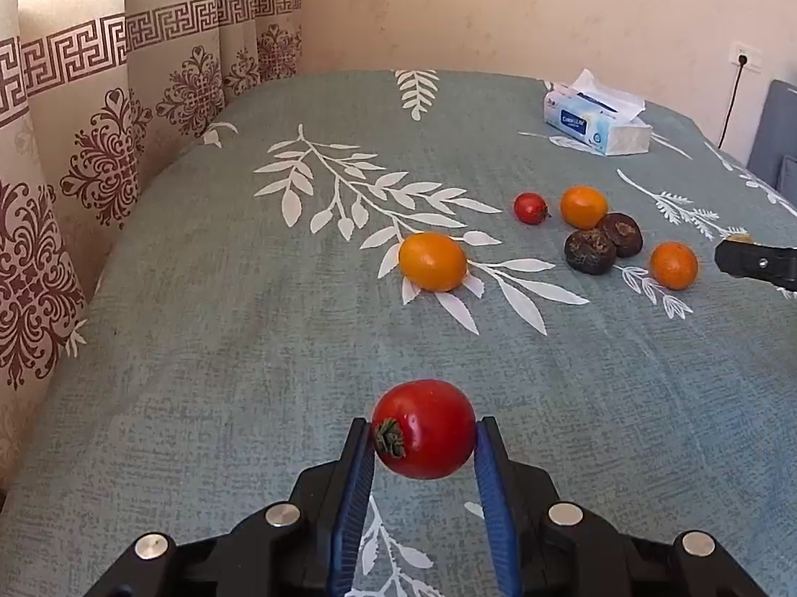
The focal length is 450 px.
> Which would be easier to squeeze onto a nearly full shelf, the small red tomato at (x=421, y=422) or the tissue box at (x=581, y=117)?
the small red tomato
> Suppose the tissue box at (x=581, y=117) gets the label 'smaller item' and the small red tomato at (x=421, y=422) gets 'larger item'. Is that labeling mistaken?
yes
